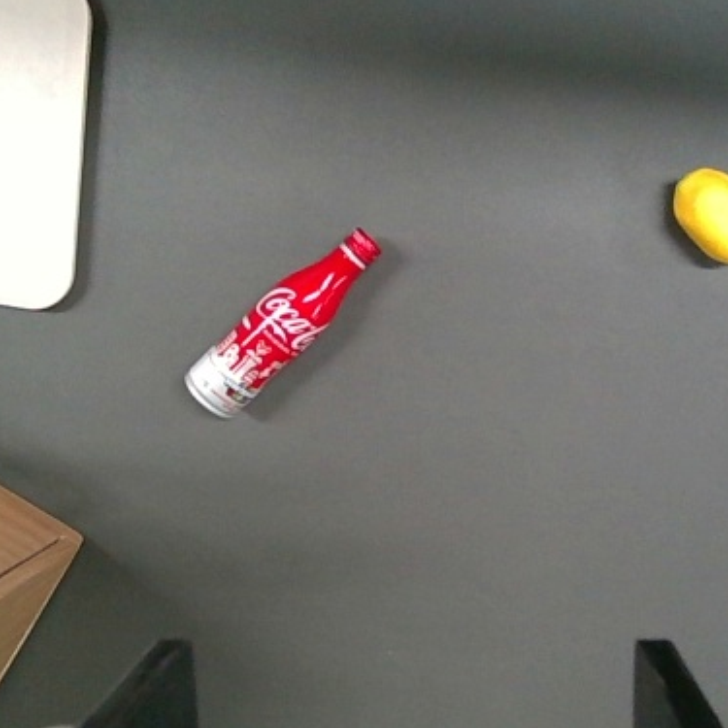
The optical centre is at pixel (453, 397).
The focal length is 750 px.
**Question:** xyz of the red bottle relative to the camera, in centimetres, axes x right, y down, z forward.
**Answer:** -12.9, -6.0, 58.0

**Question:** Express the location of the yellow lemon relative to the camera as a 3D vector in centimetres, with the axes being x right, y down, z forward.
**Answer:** 20.7, -14.4, 58.1

